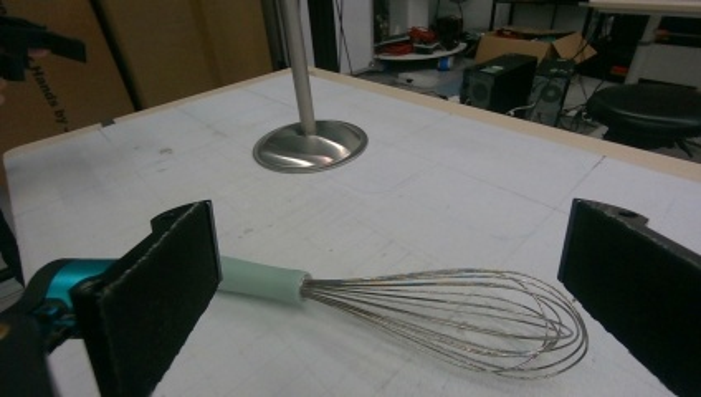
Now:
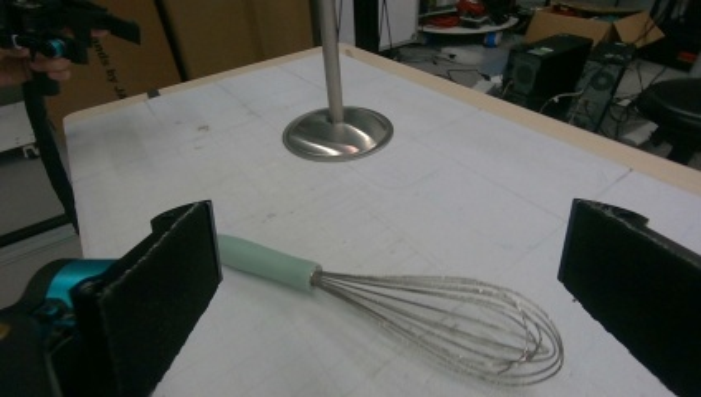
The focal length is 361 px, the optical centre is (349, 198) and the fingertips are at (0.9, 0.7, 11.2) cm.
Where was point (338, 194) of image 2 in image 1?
[317, 203]
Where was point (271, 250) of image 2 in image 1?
[253, 263]
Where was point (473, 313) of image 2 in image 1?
[482, 306]
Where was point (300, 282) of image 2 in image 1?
[289, 294]
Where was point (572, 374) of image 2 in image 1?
[596, 359]
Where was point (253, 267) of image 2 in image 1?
[235, 284]
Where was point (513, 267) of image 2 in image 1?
[512, 256]
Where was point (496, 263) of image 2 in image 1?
[496, 253]
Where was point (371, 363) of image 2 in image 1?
[378, 374]
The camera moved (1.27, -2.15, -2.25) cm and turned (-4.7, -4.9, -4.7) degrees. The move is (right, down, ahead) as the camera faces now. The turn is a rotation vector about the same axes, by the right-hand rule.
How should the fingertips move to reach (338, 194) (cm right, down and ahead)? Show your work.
Match in image 1: (317, 203)
Lens distortion: small
With the camera's turn undone = (317, 203) rotated by (4.7, 4.9, 4.7) degrees = (349, 172)
Disparity in y = 172 − 194 = -22 px
Pixels from centre = 172 − 198 = -26 px
Depth = (focal length × move down − pixels from centre × move ahead) / disparity = (361 × (-2.15) − (-26) × (-2.25)) / (-22) = (-776.15 − 58.5) / (-22) = -834.65 / (-22) = 37.9 cm
Right of the camera = (x − centre x) × depth / focal length = (338 − 349) × 37.9 / 361 = -1.2 cm
Down from the camera = (y − centre y) × depth / focal length = (194 − 198) × 37.9 / 361 = -0.4 cm
From the fingertips = (right, down, depth) − fingertips = (-1.2, -0.4, 37.9) − (0.9, 0.7, 11.2) = (-2.1, -1.1, 26.7) cm
Is that point where the fingertips would close? no
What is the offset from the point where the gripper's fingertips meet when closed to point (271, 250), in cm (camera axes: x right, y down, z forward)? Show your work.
Match in image 1: (253, 263)
Lens distortion: small
With the camera's turn undone = (253, 263) rotated by (4.7, 4.9, 4.7) degrees = (283, 225)
Disparity in y = 225 − 250 = -25 px
Pixels from centre = 225 − 198 = 27 px
Depth = (focal length × move down − pixels from centre × move ahead) / disparity = (361 × (-2.15) − 27 × (-2.25)) / (-25) = (-776.15 − (-60.75)) / (-25) = -715.4 / (-25) = 28.6 cm
Right of the camera = (x − centre x) × depth / focal length = (271 − 349) × 28.6 / 361 = -6.2 cm
Down from the camera = (y − centre y) × depth / focal length = (250 − 198) × 28.6 / 361 = 4.1 cm
From the fingertips = (right, down, depth) − fingertips = (-6.2, 4.1, 28.6) − (0.9, 0.7, 11.2) = (-7.1, 3.4, 17.4) cm
Is that point where the fingertips would close? no
